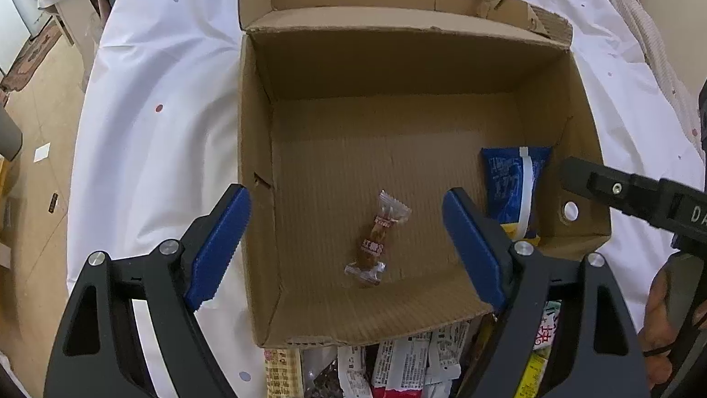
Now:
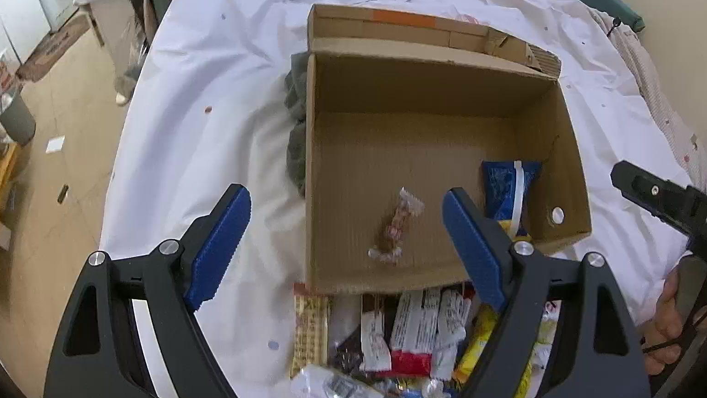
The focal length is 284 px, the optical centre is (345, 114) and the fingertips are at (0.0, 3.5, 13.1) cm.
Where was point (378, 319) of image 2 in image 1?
[356, 355]
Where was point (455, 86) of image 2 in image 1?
[444, 59]
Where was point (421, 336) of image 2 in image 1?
[408, 372]
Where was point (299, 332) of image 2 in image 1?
[269, 365]
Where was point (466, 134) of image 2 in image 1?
[460, 117]
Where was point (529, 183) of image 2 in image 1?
[538, 174]
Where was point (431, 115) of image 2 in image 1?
[416, 94]
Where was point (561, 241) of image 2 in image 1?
[577, 248]
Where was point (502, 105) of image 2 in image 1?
[502, 79]
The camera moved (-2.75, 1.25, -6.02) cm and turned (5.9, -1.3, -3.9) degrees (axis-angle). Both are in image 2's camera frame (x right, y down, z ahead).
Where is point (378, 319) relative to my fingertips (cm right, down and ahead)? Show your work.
Match in image 1: (356, 355)
Lens distortion: too large to triangulate
Depth ≈ 18.4 cm
Right of the camera ≈ 2.7 cm
Down from the camera ≈ 16.6 cm
From the fingertips = (right, down, depth) - fingertips = (2.7, 16.6, 18.4) - (0.0, 3.5, 13.1) = (2.7, 13.1, 5.3) cm
Between the fingers? no
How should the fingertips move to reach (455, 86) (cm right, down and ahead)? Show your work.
Match in image 1: (444, 59)
Lens distortion: too large to triangulate
Depth ≈ 27.5 cm
Right of the camera ≈ 11.3 cm
Down from the camera ≈ -2.9 cm
From the fingertips = (right, down, depth) - fingertips = (11.3, -2.9, 27.5) - (0.0, 3.5, 13.1) = (11.3, -6.4, 14.4) cm
Between the fingers? no
